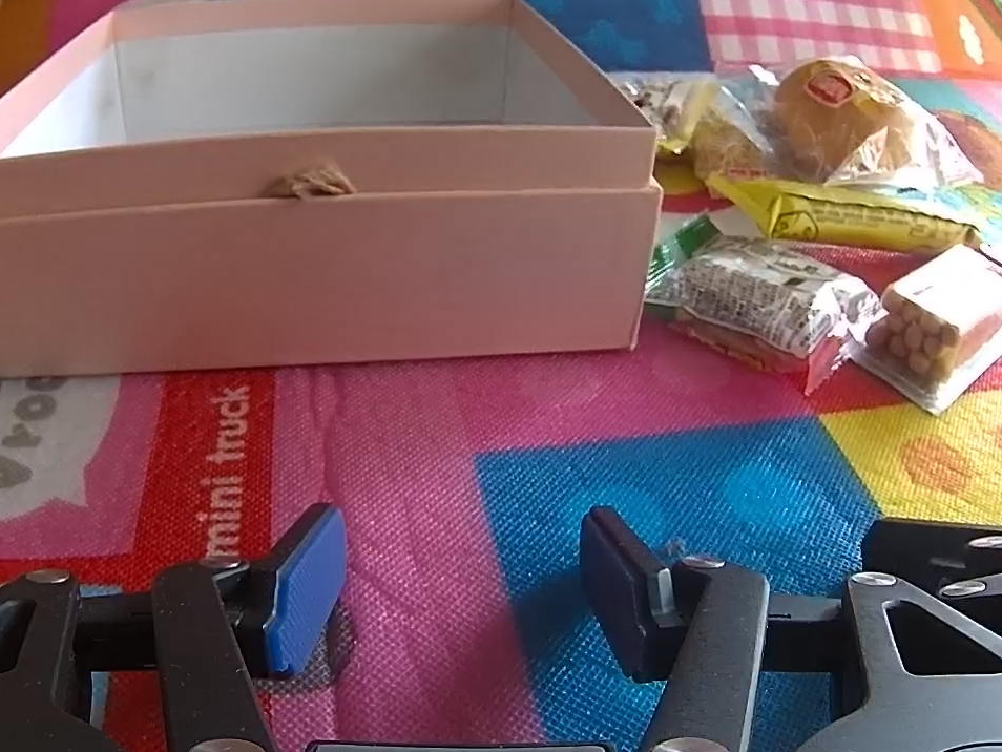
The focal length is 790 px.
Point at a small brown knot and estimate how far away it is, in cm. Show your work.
Position in the image: (324, 180)
Edge pixels: (268, 186), (348, 179)
Size in the image = √((348 − 268)² + (186 − 179)²) = 80 px
Physical size ≈ 2.0 cm
Depth = focal length × physical size ÷ size in the image = 790 × 2.0 ÷ 80 = 19.8 cm
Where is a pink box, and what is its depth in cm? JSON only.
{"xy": [113, 227], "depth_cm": 18.5}
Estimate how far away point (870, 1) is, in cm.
46.8
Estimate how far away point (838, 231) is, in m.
0.269
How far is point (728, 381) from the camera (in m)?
0.221
